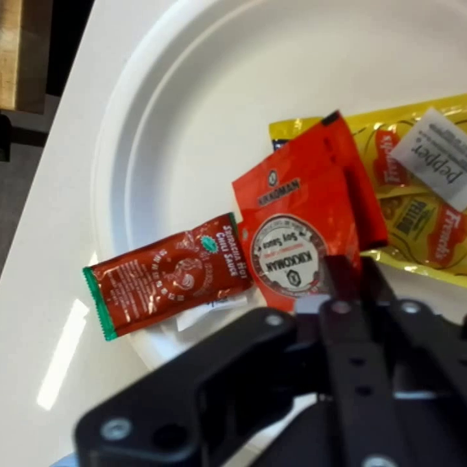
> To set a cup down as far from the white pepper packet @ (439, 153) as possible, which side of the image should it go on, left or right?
left
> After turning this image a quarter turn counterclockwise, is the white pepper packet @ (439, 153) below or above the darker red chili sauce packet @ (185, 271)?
above
